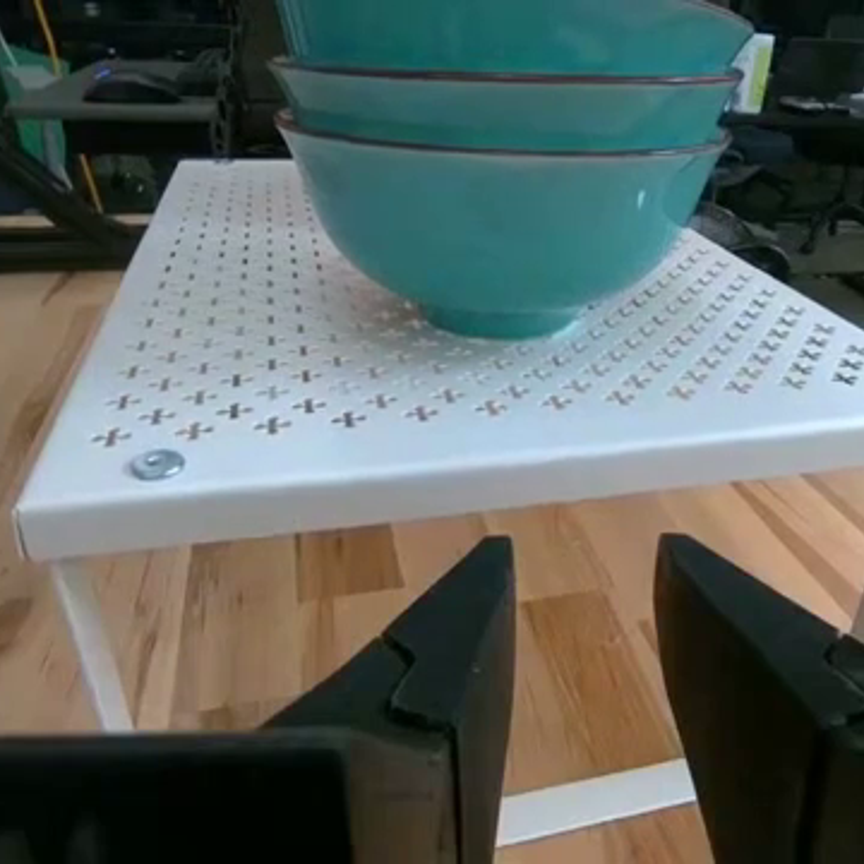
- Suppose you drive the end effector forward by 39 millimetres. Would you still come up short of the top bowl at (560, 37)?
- yes
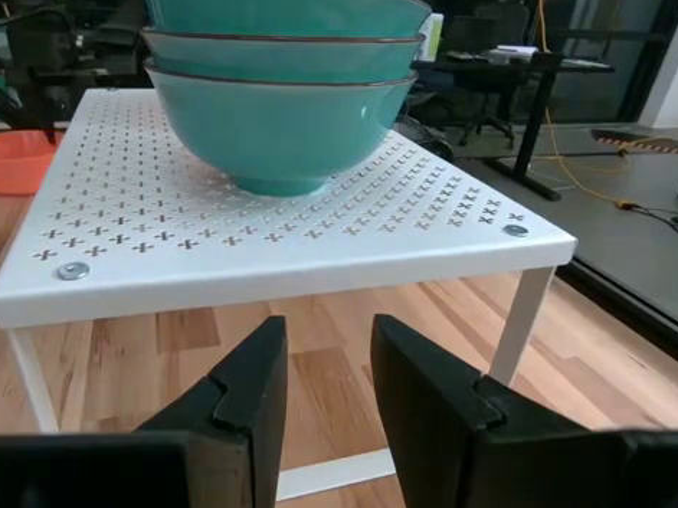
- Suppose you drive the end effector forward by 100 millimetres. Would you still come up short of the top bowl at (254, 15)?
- no
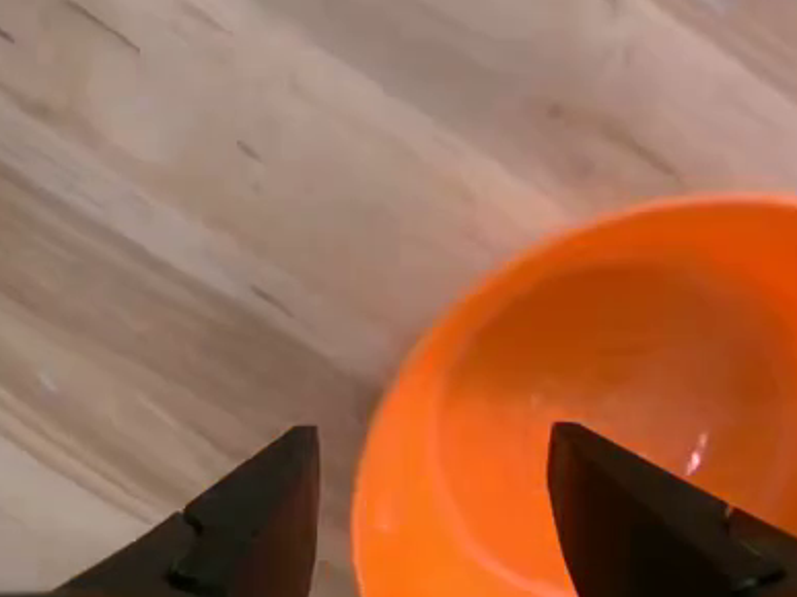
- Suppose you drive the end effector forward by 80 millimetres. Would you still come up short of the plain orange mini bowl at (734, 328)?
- no
